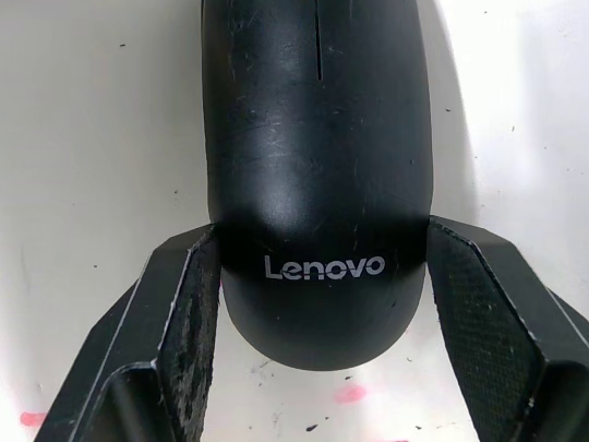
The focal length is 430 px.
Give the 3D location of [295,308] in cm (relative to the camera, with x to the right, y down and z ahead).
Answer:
(0.0, 1.8, 9.2)

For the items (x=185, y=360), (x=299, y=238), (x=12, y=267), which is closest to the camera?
(x=185, y=360)

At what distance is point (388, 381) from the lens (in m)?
0.138

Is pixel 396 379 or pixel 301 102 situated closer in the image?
pixel 301 102

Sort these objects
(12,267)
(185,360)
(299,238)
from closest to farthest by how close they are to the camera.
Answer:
(185,360) → (299,238) → (12,267)

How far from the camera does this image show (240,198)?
0.301 feet

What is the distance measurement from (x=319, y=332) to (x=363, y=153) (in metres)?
0.039

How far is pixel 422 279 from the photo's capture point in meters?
0.104

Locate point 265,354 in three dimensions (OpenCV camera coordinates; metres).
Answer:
(-0.007, 0.031, 0.103)

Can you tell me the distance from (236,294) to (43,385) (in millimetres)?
81

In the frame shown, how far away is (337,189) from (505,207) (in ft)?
0.249

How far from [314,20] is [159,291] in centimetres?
6.5

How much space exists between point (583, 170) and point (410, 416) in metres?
0.094

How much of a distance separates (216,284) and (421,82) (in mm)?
67

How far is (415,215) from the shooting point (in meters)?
0.095

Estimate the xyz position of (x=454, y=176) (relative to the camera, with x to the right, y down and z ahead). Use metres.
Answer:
(0.050, -0.014, 0.136)

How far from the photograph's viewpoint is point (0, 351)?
0.131m

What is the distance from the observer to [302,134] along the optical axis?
3.48 inches

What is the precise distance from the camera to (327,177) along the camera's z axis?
0.288 ft

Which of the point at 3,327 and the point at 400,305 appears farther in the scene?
the point at 3,327

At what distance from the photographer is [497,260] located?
0.071m

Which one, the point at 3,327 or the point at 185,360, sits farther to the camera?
the point at 3,327

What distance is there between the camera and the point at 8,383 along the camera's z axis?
13.1 centimetres
